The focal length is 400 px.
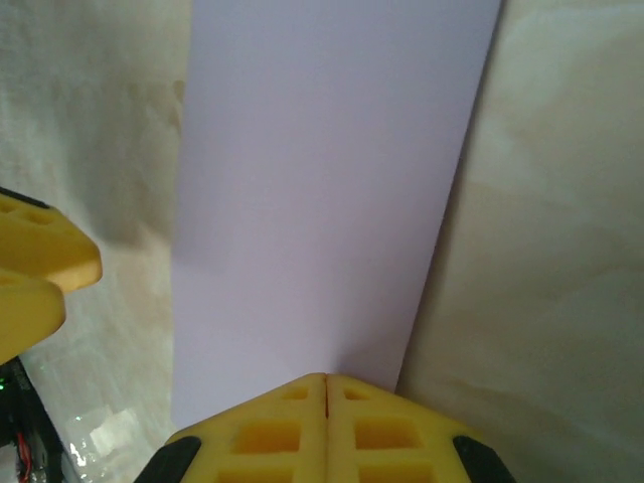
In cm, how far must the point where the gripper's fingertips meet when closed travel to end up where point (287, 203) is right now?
4.9

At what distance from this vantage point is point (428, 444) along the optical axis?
0.062 meters

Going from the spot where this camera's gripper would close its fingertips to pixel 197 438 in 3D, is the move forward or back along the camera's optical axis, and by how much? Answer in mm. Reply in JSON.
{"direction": "back", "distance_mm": 30}

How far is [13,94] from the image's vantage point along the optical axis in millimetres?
272

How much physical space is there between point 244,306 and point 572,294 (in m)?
0.090

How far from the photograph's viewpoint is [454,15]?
0.231 feet

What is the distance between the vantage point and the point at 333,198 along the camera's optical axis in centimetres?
9.5

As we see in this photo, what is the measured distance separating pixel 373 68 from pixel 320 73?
0.015 meters

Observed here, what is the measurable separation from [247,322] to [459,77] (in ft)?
0.295

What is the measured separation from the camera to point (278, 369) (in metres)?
0.117

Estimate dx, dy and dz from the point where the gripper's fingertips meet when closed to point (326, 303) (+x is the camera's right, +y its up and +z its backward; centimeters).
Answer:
(0.0, 2.1, -0.7)

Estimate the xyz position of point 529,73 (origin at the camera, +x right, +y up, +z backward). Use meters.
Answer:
(0.034, 0.028, -0.064)

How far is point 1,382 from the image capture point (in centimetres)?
36.2

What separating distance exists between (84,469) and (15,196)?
0.217 m

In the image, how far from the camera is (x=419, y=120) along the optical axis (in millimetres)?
78

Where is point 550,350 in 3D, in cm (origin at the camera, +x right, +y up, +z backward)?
(3.9, -1.8, -6.7)

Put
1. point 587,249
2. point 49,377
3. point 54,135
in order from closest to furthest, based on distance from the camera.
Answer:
point 587,249, point 54,135, point 49,377

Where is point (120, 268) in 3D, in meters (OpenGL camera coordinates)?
(-0.095, -0.011, -0.186)

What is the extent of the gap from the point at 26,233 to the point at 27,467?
339 millimetres

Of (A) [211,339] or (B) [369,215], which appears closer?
(B) [369,215]

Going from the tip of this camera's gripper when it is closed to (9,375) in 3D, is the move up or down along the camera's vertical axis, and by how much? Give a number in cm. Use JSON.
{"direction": "down", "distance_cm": 8.7}

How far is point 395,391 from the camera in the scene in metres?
0.090

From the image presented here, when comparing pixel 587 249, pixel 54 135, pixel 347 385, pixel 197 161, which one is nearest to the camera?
pixel 587 249

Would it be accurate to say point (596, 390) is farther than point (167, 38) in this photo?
No

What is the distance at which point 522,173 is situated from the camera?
66mm

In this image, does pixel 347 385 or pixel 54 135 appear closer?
pixel 347 385

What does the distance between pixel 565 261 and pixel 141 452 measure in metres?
0.215
